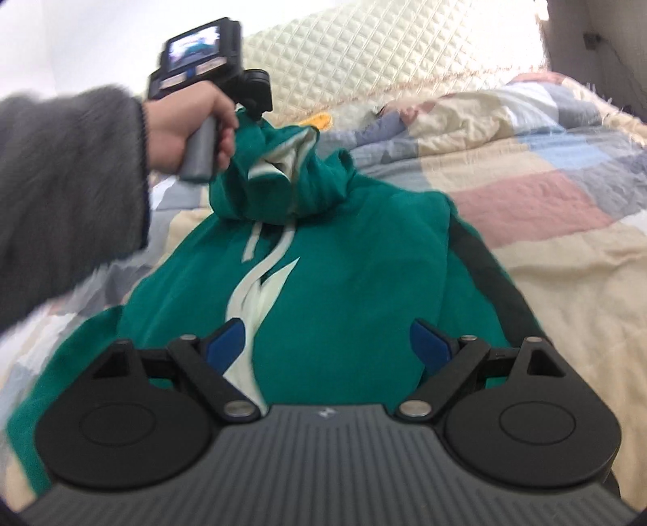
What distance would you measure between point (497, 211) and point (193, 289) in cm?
41.5

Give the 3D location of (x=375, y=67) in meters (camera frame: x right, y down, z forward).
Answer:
(0.164, -0.660, 0.920)

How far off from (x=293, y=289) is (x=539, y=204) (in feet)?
1.136

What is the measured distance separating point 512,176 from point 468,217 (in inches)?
6.49

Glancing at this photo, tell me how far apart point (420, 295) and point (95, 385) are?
0.228 metres

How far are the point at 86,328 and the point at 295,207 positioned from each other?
35.4 cm

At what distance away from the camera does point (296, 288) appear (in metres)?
0.316

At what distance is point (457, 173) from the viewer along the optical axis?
1.626 feet

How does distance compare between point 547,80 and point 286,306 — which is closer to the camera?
point 286,306

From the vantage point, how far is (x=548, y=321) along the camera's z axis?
0.198 meters

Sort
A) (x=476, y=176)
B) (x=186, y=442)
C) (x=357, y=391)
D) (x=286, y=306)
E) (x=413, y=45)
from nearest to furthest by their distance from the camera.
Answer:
(x=186, y=442), (x=357, y=391), (x=286, y=306), (x=476, y=176), (x=413, y=45)

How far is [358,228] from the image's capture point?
0.355 m

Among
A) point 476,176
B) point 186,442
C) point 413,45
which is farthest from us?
point 413,45

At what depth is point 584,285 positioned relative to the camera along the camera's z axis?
0.210m

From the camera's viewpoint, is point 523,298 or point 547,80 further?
point 547,80

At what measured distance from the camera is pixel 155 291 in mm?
372

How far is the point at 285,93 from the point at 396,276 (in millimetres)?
955

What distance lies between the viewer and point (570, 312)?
0.642ft

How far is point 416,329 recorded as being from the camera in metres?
0.124

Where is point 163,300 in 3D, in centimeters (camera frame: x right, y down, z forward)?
(-22.3, 6.4, 35.6)

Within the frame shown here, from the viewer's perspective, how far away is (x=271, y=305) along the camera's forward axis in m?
0.303

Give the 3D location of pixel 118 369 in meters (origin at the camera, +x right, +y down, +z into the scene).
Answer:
(-0.065, 0.036, 0.071)

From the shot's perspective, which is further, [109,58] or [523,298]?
[109,58]
